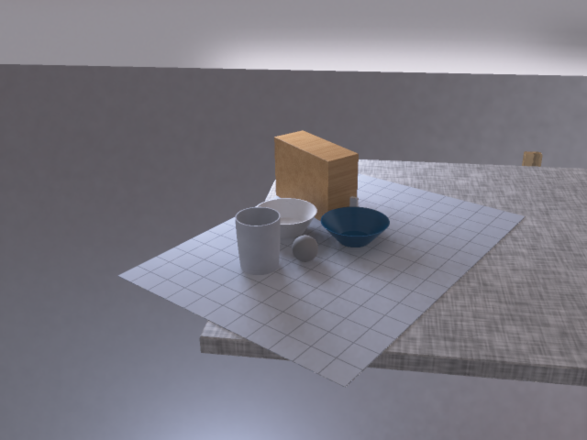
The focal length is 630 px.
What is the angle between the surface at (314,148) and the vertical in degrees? 90 degrees
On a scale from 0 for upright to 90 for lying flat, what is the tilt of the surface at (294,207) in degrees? 30 degrees
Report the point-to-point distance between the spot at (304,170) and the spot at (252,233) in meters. 0.253 meters
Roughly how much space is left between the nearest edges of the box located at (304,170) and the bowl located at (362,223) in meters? 0.014 meters
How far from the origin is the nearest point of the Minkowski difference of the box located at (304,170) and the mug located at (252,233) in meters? 0.134 meters
